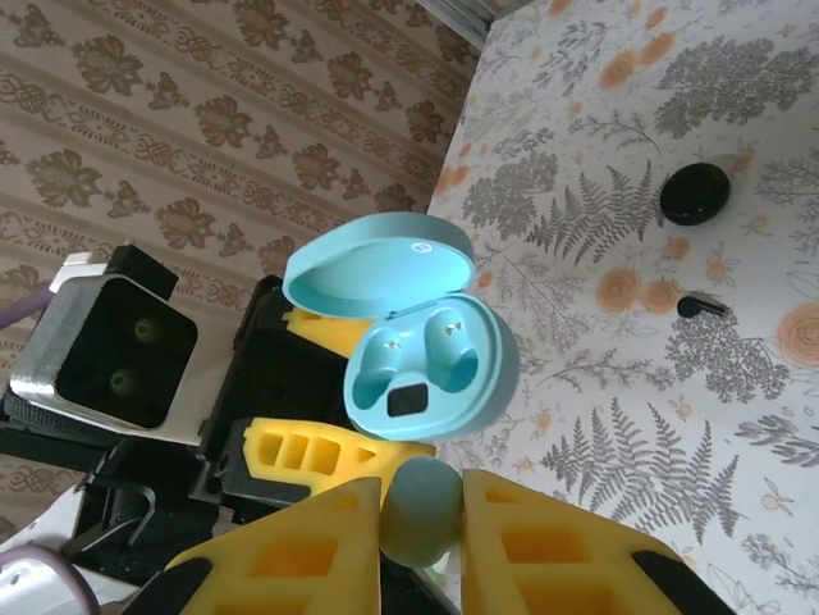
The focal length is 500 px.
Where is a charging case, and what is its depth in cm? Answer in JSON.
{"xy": [433, 368], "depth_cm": 14.0}
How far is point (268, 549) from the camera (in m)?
0.069
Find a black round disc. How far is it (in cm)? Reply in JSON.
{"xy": [695, 192], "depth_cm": 37.2}
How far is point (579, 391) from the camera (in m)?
0.427
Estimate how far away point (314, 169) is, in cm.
71.8
